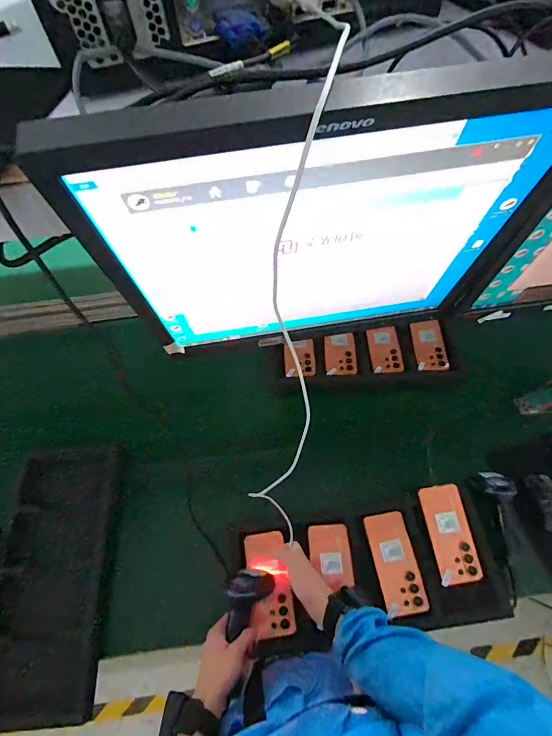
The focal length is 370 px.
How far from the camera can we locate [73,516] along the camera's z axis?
81.5cm

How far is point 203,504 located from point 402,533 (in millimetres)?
424

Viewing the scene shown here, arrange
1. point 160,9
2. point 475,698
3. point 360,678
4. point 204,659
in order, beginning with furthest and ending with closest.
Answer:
point 204,659, point 360,678, point 475,698, point 160,9

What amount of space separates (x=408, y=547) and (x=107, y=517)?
625 millimetres

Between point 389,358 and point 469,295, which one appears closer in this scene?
point 469,295

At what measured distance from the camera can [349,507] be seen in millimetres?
756

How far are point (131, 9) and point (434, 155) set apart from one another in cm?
25.9

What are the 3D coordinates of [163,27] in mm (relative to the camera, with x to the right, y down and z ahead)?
(-92, -279, 302)

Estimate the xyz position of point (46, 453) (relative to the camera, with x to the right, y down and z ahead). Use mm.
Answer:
(-542, 202, 872)

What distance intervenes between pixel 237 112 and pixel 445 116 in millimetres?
123

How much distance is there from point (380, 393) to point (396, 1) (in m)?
0.715

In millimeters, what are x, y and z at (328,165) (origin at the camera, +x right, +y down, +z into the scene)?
(36, -137, 251)

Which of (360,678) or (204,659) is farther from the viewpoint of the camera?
(204,659)

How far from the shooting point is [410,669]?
1.332 feet

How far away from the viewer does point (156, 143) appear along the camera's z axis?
0.699 ft

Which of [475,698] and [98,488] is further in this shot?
[98,488]

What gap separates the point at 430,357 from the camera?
97.2cm

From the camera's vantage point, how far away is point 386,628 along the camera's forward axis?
0.467 meters

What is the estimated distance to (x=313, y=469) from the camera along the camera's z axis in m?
0.804

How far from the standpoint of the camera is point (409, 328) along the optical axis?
100.2cm

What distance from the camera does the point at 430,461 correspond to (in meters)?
0.777

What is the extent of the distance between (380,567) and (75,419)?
2.500 ft

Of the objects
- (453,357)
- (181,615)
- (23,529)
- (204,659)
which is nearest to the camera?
(204,659)
